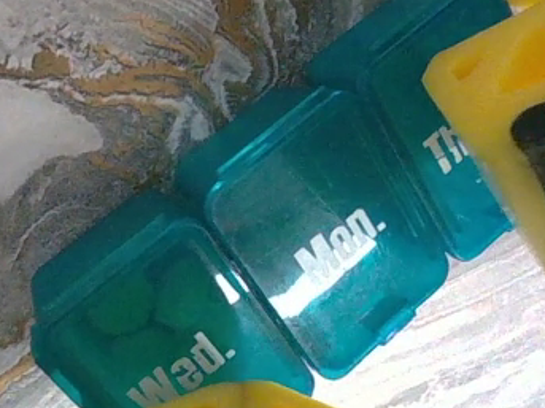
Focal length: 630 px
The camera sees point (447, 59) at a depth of 9 centimeters.
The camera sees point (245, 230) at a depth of 9 centimeters.
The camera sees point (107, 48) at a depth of 10 centimeters.
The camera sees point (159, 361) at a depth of 9 centimeters.
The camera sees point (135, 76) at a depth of 10 centimeters.
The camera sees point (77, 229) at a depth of 10 centimeters.
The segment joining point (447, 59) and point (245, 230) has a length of 4 centimeters.
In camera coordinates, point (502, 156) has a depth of 6 centimeters.
